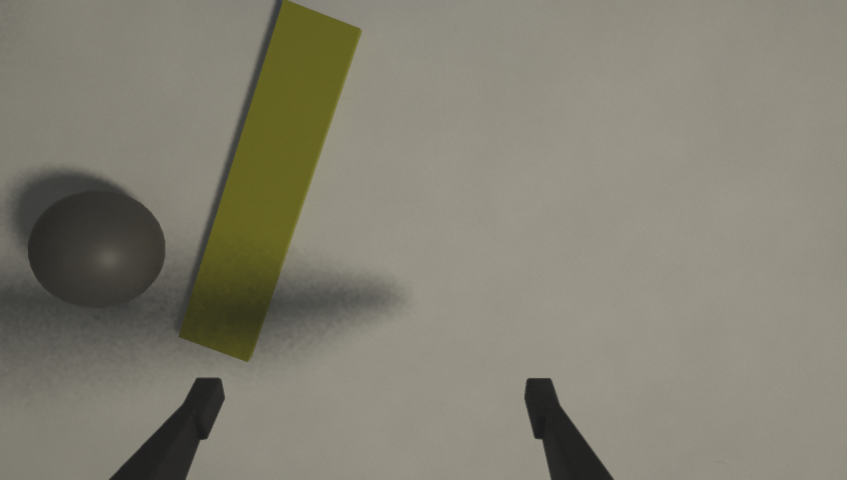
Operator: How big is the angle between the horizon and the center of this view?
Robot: 80°
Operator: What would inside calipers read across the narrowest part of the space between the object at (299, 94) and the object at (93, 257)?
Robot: 0.5 inches
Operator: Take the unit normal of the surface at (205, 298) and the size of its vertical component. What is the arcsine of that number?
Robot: 90°
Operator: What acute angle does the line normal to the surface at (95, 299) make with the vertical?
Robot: 50°
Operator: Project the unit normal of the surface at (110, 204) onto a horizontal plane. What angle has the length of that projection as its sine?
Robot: 69°
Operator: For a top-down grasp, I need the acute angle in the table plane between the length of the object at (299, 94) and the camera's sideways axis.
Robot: 69°
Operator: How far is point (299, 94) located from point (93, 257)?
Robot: 3.3 inches
